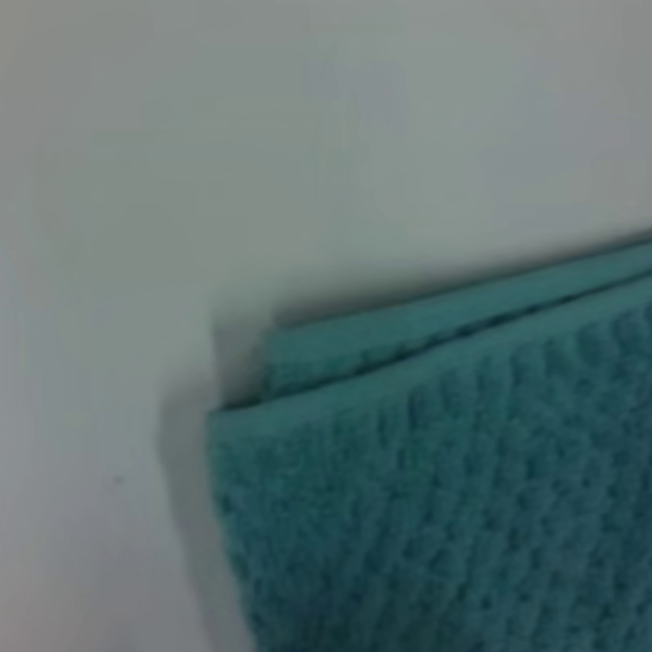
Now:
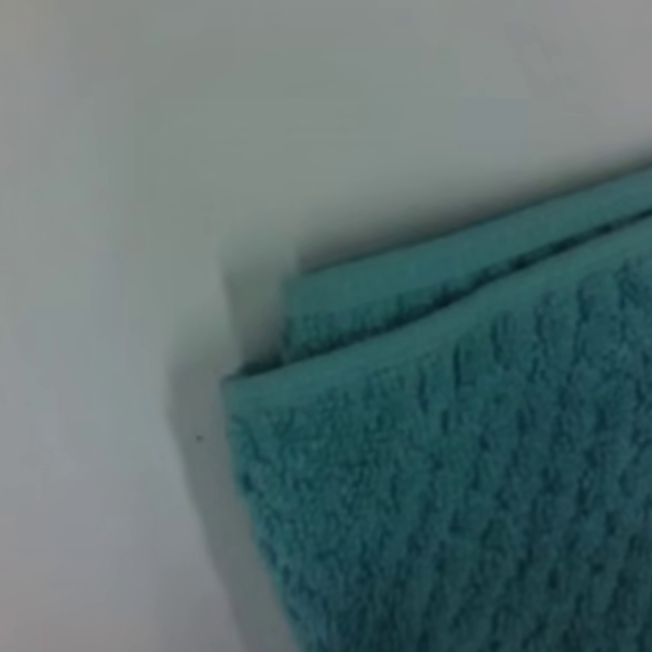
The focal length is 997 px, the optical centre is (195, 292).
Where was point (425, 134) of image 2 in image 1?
[390, 217]
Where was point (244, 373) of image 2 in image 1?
[227, 408]
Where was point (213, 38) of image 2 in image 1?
[219, 120]
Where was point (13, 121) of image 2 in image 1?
[41, 175]
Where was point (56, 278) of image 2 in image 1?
[65, 315]
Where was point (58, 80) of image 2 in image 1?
[82, 144]
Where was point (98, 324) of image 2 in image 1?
[99, 358]
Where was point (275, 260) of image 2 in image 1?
[257, 314]
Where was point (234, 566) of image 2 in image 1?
[201, 581]
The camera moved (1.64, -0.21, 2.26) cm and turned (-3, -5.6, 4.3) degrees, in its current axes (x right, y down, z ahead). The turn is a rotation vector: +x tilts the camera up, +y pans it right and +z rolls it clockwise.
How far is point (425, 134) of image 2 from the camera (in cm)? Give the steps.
In image 1: (390, 217)
Lens distortion: small
With the camera's turn undone = (390, 217) rotated by (3, 5.6, -4.3) degrees = (486, 143)
Parallax in x = 486 − 425 = 61 px
Pixels from centre = 486 − 195 = 291 px
Depth = (focal length × move right − pixels from centre × move ahead) / parallax = (997 × 1.64 − 291 × 2.26) / 61 = (1635.08 − 657.66) / 61 = 977.42 / 61 = 16.0 cm
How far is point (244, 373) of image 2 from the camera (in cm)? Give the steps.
In image 1: (227, 408)
Lens distortion: small
With the camera's turn undone = (227, 408) rotated by (3, 5.6, -4.3) degrees = (331, 350)
Parallax in x = 331 − 244 = 87 px
Pixels from centre = 331 − 195 = 136 px
Depth = (focal length × move right − pixels from centre × move ahead) / parallax = (997 × 1.64 − 136 × 2.26) / 87 = (1635.08 − 307.36) / 87 = 1327.72 / 87 = 15.3 cm
